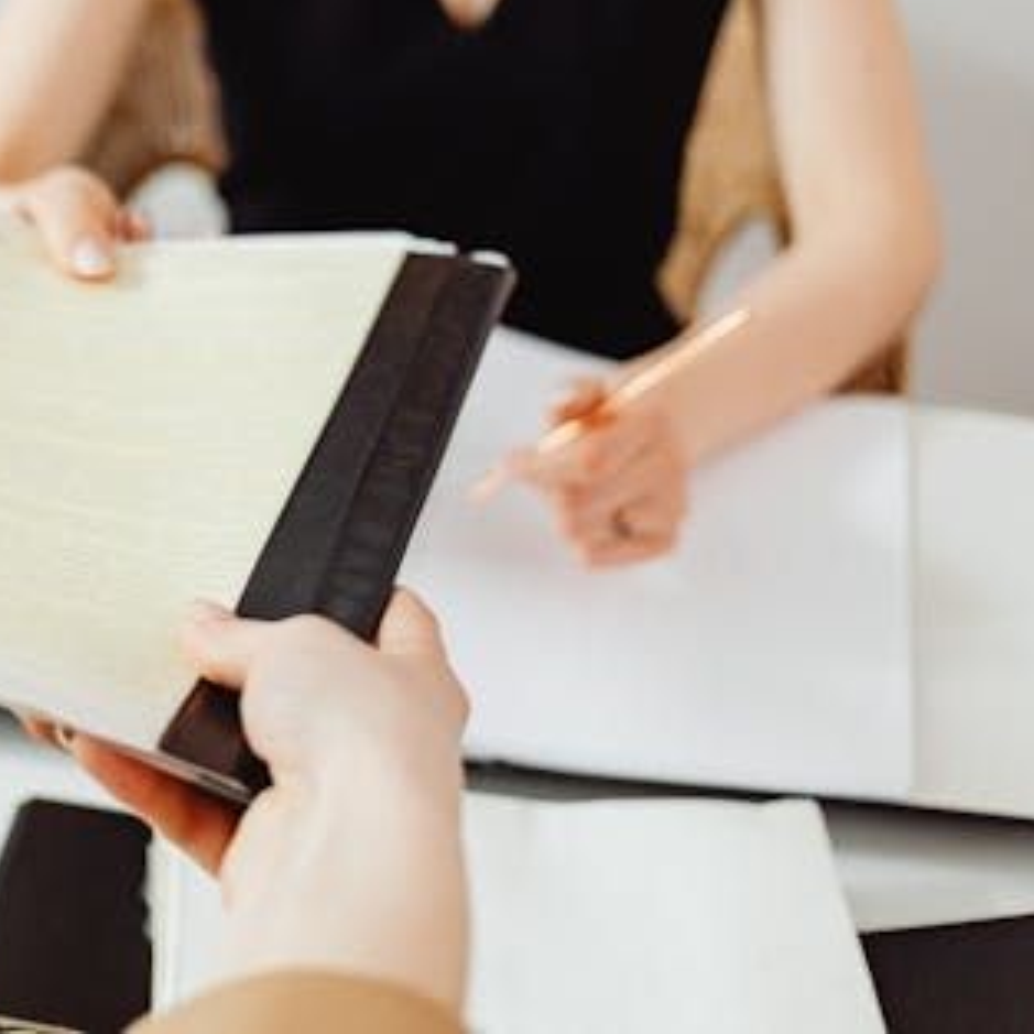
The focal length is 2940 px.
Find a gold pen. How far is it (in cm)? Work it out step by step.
Location: (619, 394)
Endpoints: (470, 497), (748, 312)
Span in the image = sqrt((748 - 470)^2 + (497 - 312)^2) = 334 px
True span: about 13.1 cm
Depth = focal length * true span / span in the image = 2940 * 13.1 / 334 = 115.3 cm
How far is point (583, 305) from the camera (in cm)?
145.6
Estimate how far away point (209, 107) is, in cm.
150.5
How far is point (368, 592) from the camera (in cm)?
87.3
